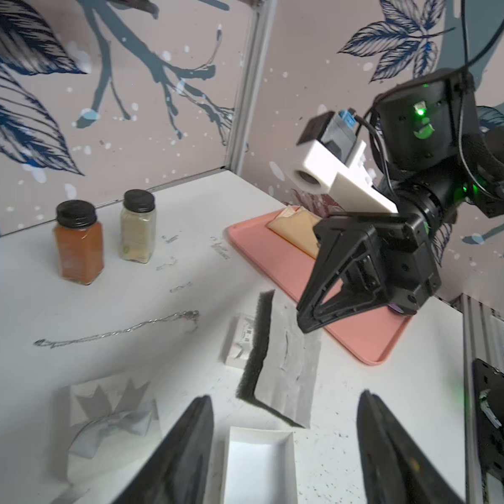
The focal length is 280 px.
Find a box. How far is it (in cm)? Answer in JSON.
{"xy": [259, 454], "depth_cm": 31.4}
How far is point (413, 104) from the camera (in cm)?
22.7
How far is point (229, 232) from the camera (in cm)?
59.0
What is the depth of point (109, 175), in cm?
57.3
